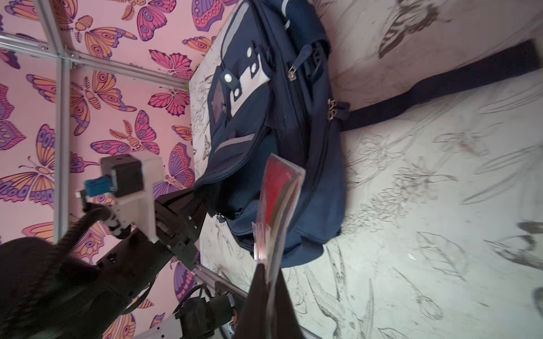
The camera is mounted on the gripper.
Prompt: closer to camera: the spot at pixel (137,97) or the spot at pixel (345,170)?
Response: spot at pixel (345,170)

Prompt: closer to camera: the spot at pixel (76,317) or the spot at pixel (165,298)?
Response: spot at pixel (76,317)

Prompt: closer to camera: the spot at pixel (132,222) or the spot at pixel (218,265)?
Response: spot at pixel (132,222)

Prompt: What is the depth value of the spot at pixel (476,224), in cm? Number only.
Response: 18.0

